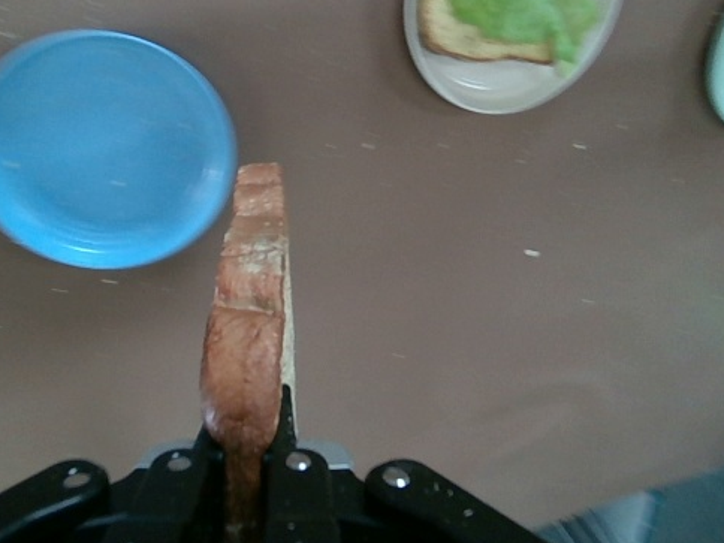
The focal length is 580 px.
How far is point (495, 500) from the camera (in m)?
0.82
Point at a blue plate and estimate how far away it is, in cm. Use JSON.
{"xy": [99, 153], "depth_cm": 46.8}
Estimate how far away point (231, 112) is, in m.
0.49
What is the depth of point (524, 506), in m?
0.84
